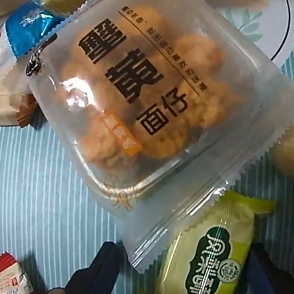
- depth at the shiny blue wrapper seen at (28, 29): 0.12m
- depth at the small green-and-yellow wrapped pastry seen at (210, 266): 0.10m
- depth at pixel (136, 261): 0.10m
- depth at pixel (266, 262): 0.09m
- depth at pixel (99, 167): 0.09m
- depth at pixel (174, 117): 0.09m
